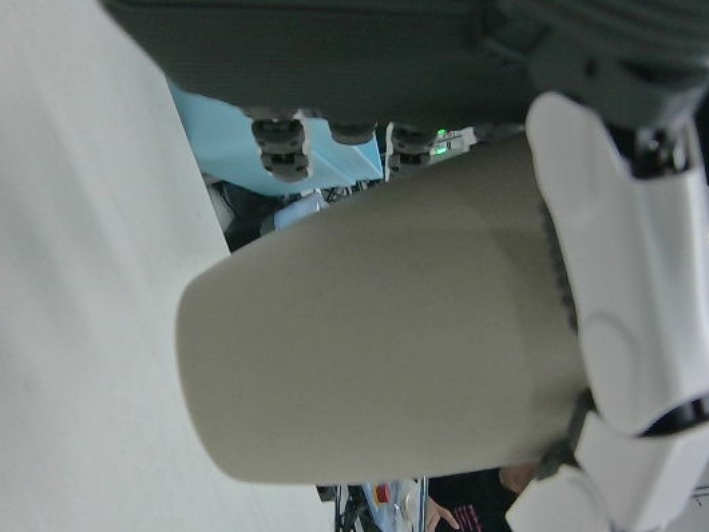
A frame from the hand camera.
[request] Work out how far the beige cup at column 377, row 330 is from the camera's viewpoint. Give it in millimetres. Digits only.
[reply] 115
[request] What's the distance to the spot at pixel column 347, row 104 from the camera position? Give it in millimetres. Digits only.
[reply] 94
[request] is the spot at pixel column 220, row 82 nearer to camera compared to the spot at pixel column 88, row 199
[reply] yes
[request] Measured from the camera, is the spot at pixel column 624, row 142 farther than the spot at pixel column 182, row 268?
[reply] no
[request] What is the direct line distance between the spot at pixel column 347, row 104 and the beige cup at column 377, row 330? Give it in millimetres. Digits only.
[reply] 43
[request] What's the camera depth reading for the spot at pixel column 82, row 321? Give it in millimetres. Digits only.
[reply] 323
